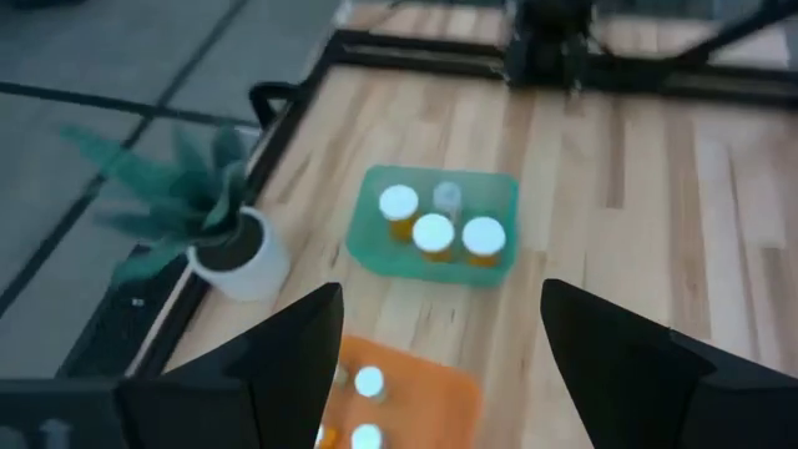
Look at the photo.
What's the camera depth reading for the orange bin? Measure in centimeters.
Approximately 42cm
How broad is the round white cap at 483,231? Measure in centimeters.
Approximately 5cm
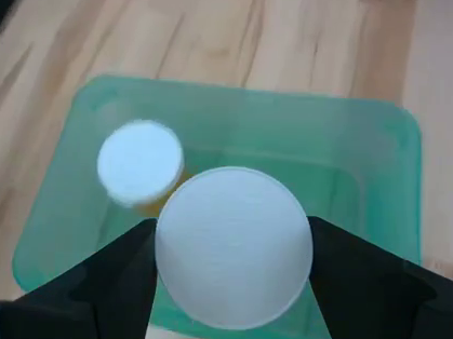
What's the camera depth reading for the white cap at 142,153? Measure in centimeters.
Approximately 18cm
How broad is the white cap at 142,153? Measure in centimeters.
Approximately 5cm
